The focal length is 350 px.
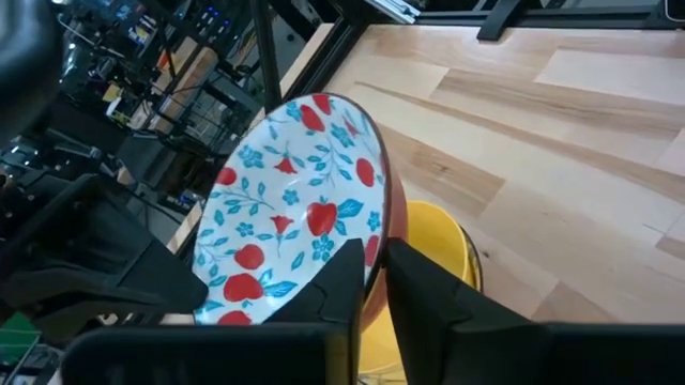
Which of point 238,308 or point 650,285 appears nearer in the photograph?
point 238,308

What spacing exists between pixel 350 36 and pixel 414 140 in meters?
0.280

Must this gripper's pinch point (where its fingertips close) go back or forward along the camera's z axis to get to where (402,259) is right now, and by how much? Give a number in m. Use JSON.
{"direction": "back", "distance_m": 0.020}

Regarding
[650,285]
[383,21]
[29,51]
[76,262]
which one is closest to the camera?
[29,51]

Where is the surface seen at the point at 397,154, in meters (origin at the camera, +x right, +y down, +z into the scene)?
(0.056, -0.044, 0.370)

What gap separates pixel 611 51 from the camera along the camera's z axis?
25.7 cm

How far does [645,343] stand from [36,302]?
211 millimetres

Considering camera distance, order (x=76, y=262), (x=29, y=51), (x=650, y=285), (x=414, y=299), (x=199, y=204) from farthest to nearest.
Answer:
(x=199, y=204)
(x=650, y=285)
(x=76, y=262)
(x=29, y=51)
(x=414, y=299)

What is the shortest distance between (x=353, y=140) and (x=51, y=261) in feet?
0.460

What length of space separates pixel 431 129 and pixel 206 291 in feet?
0.878

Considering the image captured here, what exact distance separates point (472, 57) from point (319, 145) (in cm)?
27.0

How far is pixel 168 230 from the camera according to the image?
10.832ft

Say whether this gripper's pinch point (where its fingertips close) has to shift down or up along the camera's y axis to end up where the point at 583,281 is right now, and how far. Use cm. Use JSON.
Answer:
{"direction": "down", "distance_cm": 3.2}

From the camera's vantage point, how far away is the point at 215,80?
1.653 meters

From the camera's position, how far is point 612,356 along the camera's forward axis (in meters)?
0.036

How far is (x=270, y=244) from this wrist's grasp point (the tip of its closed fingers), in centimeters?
8.5

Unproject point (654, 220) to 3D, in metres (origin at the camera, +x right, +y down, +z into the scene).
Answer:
(0.176, 0.014, 0.195)

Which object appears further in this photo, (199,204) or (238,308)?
(199,204)

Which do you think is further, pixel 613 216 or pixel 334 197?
pixel 613 216

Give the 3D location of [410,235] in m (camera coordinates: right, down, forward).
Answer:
(0.048, 0.029, 0.253)

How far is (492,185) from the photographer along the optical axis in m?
0.275

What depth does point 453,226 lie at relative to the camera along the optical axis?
20.3cm

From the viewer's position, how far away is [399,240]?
104 mm

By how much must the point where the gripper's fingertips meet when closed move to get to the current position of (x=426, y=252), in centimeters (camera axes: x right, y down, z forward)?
(4.9, 2.2, 14.1)

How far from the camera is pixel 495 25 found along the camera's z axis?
0.345 m

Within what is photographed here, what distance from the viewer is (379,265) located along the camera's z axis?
104mm

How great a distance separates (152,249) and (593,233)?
250mm
